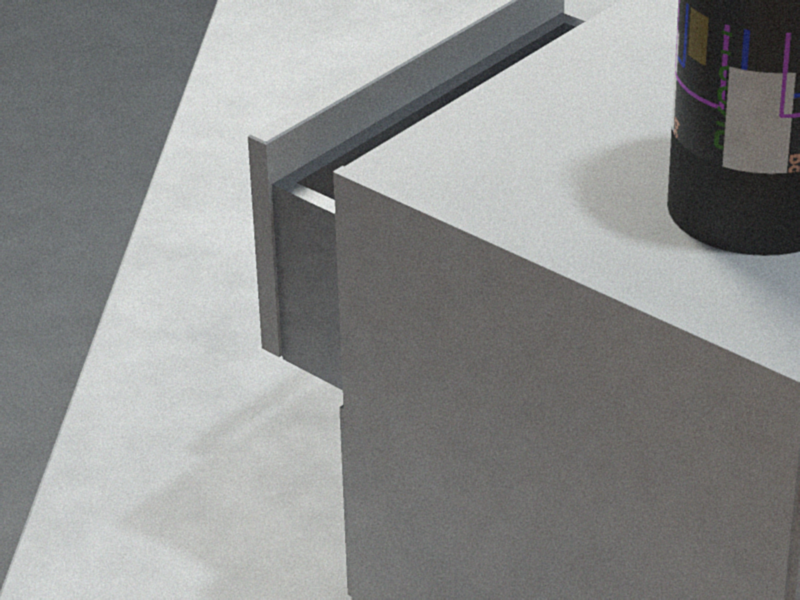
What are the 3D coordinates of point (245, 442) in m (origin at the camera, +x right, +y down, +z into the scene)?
(-0.087, 0.080, 1.282)

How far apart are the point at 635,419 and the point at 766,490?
2.55 inches

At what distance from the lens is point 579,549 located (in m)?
1.006

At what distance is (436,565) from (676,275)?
8.87 inches

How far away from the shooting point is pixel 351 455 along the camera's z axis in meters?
1.091

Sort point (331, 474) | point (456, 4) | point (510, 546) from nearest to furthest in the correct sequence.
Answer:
point (510, 546), point (331, 474), point (456, 4)

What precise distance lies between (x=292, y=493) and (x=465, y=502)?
0.711 ft

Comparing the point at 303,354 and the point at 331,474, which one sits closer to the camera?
the point at 303,354

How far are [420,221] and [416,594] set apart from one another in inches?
8.58

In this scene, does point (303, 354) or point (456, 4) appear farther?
point (456, 4)

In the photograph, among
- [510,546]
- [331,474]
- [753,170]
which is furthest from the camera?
[331,474]

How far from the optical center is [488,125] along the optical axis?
1.034 metres

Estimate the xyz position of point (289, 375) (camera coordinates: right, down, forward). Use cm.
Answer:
(-6.4, 4.4, 133.3)

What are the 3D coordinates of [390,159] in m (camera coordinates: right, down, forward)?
(-0.004, -0.062, 1.012)

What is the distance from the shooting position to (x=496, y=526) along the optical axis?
40.91 inches

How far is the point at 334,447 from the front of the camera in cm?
127.6

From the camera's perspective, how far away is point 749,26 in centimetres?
88.5

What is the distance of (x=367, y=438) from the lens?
1.076m

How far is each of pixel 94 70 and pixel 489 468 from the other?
2.439 meters

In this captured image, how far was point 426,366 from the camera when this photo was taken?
1.021m

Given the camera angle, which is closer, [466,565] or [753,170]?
[753,170]

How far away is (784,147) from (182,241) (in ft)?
2.013

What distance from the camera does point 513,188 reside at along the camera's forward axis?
99.0 cm
